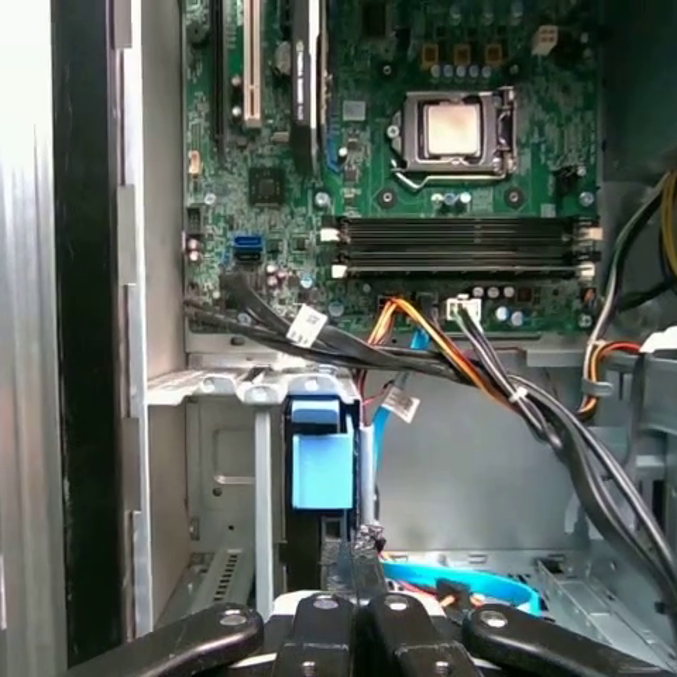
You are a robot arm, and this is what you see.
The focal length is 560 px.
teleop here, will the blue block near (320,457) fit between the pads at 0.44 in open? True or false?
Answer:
false
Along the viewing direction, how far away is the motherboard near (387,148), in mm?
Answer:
approx. 329 mm
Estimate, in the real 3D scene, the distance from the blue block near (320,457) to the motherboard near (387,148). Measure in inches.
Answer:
approx. 8.2 in
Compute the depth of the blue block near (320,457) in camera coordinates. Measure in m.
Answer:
approx. 0.196 m
